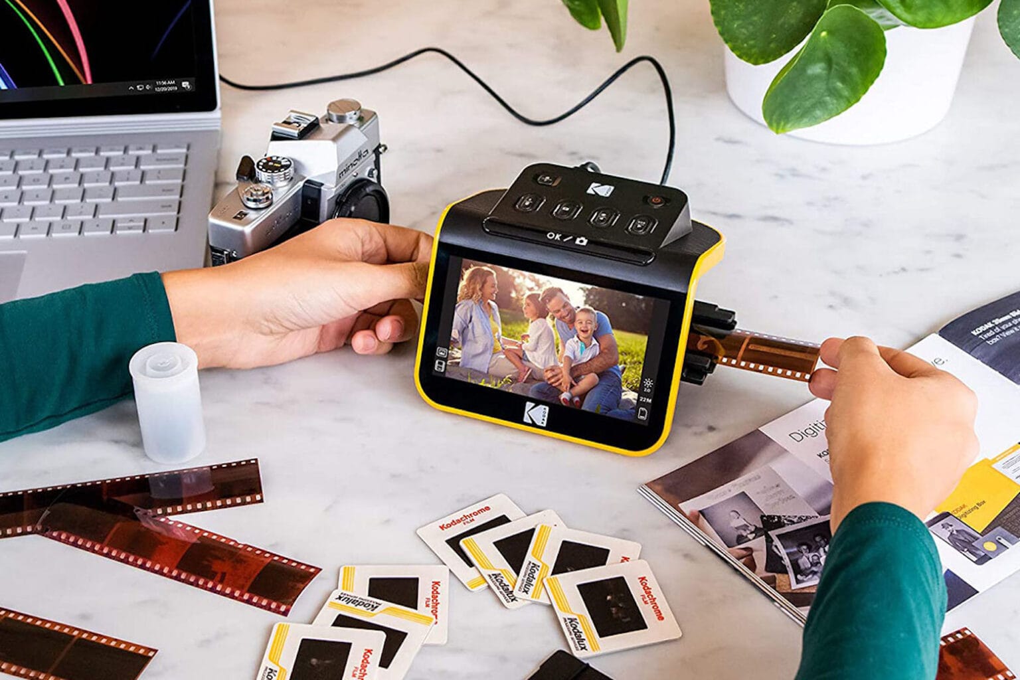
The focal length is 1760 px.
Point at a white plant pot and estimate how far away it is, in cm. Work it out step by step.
Pixel: (886, 99)
Endpoints: (738, 107), (958, 74)
Span in pixels = sqrt((958 - 738)^2 + (107 - 74)^2) = 222 px
Real span ≈ 13.5 cm
Distance from the camera = focal length * real span / span in pixels = 1760 * 13.5 / 222 = 107.0 cm
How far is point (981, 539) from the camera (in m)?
0.83
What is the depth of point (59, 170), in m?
1.00
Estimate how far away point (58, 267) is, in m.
0.95
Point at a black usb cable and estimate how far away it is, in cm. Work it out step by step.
Pixel: (498, 96)
Endpoints: (220, 78), (672, 108)
Span in pixels = sqrt((672 - 220)^2 + (108 - 78)^2) = 453 px
Real span ≈ 29.1 cm
Distance from the camera = focal length * real span / span in pixels = 1760 * 29.1 / 453 = 113.1 cm
